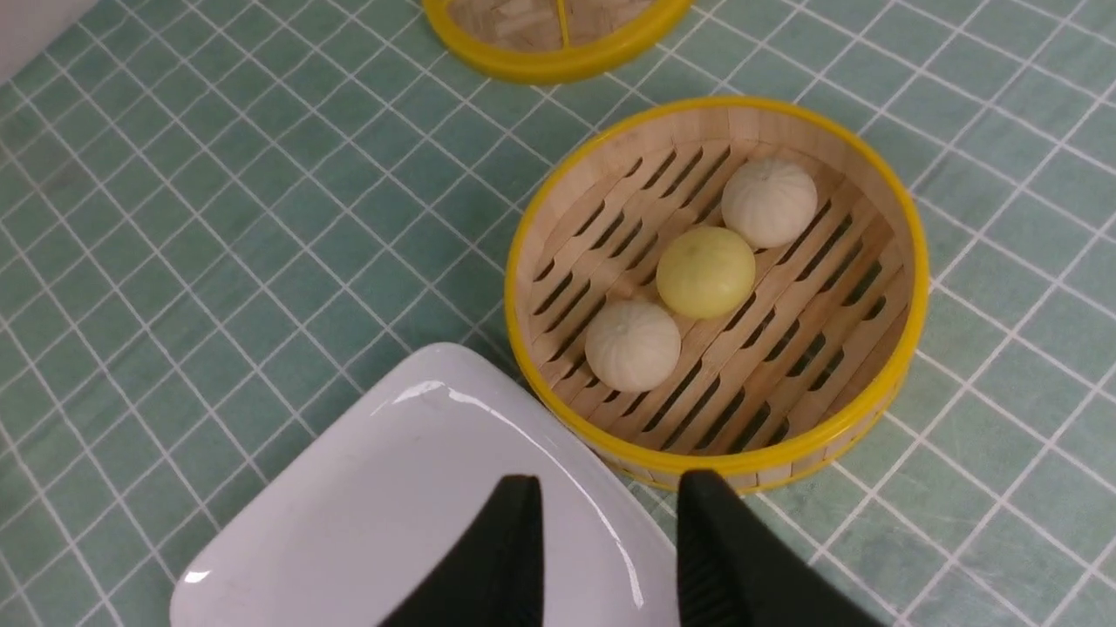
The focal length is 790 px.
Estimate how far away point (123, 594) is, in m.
0.491
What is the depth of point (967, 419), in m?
0.424
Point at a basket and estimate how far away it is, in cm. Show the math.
Pixel: (780, 388)
Edge pixels: (577, 434), (866, 145)
Size in the image = √((866 - 577)² + (434 - 145)²) = 409 px
Actual size ≈ 22.1 cm
Depth = focal length · actual size / size in the image = 790 · 22.1 / 409 = 42.7 cm
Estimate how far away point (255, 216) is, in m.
0.593
